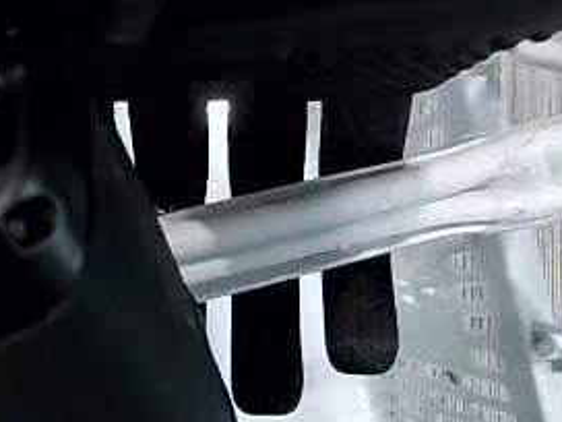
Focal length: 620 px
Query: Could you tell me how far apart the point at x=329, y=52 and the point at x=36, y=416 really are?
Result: I get 5.0 centimetres.
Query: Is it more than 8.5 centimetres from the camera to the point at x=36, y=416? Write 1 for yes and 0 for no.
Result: 0
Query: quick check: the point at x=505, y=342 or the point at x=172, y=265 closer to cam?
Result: The point at x=172, y=265, by the look of it.
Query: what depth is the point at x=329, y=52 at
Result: The camera is 7.2 centimetres from the point at x=329, y=52.
